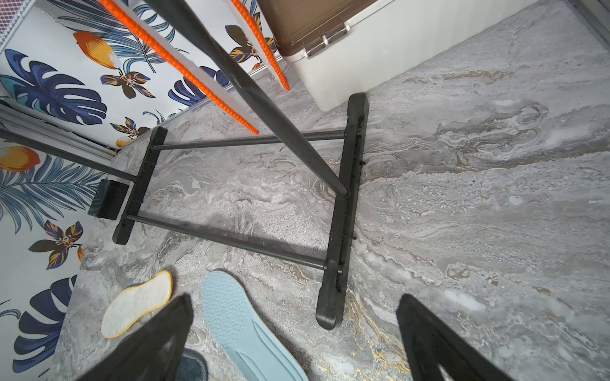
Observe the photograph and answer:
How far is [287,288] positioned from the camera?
1.036 feet

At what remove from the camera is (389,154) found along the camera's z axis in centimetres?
30.8

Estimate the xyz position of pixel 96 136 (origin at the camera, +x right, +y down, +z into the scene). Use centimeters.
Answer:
(-70.1, -16.5, 75.0)

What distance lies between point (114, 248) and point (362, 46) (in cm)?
71.9

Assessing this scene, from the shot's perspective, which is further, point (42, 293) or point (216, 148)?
point (42, 293)

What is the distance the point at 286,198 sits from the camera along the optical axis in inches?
14.40

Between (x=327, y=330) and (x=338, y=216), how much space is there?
137 mm

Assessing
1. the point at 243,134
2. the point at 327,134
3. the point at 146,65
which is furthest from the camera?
the point at 146,65

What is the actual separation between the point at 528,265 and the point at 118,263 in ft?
2.495

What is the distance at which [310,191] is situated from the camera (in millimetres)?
348

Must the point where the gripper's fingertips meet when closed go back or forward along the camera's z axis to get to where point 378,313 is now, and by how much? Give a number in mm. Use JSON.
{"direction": "forward", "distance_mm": 159}

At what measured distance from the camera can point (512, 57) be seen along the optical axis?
0.894 feet

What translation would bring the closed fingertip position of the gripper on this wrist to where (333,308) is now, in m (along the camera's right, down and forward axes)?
(0.045, 0.087, 0.162)

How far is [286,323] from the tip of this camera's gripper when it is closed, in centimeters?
24.3

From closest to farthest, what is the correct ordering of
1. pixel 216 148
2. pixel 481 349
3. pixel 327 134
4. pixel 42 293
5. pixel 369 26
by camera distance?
pixel 481 349
pixel 369 26
pixel 327 134
pixel 216 148
pixel 42 293

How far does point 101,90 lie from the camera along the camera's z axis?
0.588 metres

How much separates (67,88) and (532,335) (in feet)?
3.236

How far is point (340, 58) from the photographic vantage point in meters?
0.282

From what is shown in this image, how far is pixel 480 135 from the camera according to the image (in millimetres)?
262

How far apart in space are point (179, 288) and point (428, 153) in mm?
480

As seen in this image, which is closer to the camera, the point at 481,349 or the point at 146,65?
the point at 481,349

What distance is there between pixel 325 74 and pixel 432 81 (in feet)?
0.524

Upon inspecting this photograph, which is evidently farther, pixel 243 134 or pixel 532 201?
pixel 243 134

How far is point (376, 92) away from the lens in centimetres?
35.1

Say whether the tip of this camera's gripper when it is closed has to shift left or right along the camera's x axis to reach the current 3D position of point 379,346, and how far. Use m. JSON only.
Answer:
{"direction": "right", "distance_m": 0.096}

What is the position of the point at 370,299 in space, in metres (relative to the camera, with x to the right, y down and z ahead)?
(0.092, 0.130, 0.262)

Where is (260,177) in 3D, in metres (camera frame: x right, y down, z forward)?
(-0.068, -0.016, 0.408)
